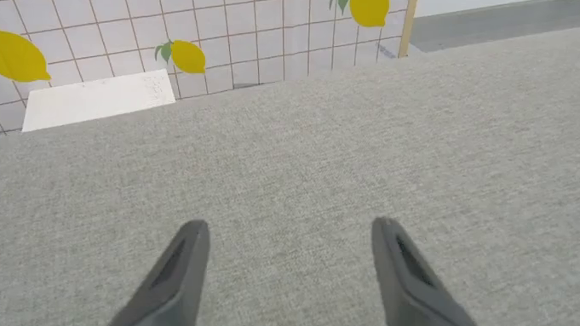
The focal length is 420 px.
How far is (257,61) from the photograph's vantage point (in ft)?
2.422

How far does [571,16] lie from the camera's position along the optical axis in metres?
1.162

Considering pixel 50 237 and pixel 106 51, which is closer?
pixel 50 237

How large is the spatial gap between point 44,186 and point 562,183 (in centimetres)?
22.5

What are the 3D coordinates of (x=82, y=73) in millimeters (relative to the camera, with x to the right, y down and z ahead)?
(-319, -138, 643)

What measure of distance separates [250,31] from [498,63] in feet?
1.625

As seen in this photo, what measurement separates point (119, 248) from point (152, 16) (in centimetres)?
56.1

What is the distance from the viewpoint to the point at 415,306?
8.1cm

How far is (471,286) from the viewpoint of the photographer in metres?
0.134

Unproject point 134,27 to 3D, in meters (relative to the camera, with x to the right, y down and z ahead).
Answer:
(-0.232, -0.201, 0.633)

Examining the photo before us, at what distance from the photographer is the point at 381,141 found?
7.93 inches

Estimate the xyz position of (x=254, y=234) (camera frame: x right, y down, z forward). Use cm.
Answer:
(-1.4, 2.7, 15.4)

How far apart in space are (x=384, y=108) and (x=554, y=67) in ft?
0.391

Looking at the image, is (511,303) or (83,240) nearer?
(511,303)

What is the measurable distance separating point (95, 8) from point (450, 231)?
606 millimetres

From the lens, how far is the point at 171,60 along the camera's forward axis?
0.682 m

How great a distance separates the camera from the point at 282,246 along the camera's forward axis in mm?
149

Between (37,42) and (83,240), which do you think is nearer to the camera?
(83,240)

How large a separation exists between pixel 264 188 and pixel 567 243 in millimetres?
114

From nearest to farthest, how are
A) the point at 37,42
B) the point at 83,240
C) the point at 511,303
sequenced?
the point at 511,303 < the point at 83,240 < the point at 37,42

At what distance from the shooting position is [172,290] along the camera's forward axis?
8.5 centimetres

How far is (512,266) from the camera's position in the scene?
14.0 centimetres

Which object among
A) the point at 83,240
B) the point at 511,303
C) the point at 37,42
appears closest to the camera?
the point at 511,303
